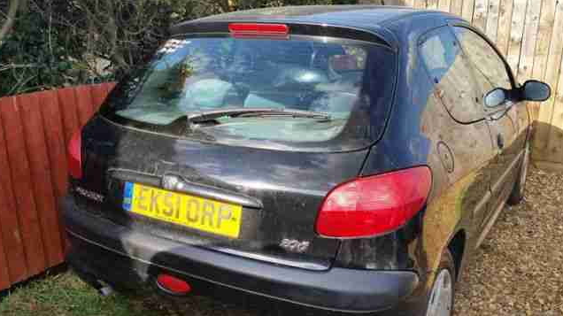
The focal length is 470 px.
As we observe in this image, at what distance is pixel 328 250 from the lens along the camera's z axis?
5.59 feet

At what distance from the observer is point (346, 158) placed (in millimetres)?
1725

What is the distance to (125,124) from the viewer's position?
7.16 feet

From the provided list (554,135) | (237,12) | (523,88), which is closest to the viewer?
(237,12)

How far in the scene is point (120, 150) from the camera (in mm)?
2068

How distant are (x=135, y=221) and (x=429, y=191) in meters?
1.21

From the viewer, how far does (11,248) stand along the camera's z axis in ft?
9.51

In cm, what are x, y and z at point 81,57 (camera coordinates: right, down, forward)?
(-192, -97, 458)

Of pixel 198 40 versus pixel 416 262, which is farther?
pixel 198 40

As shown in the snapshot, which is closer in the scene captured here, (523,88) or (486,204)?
(486,204)

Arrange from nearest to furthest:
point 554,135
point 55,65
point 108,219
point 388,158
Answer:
point 388,158, point 108,219, point 55,65, point 554,135

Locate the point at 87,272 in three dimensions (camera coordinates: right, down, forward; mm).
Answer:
(-922, 542, 2245)

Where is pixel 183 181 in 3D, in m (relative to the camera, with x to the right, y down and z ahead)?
(-0.38, 0.09, 1.86)

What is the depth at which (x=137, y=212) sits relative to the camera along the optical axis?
1.99 metres

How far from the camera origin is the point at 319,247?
5.61 feet

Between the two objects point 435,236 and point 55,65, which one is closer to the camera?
point 435,236

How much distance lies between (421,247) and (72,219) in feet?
5.19

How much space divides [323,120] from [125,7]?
144 inches

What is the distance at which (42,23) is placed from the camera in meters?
4.20

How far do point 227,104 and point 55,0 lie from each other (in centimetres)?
313

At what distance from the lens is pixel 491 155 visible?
2.66 metres

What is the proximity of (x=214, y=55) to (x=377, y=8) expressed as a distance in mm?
929

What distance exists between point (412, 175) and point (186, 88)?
1120mm
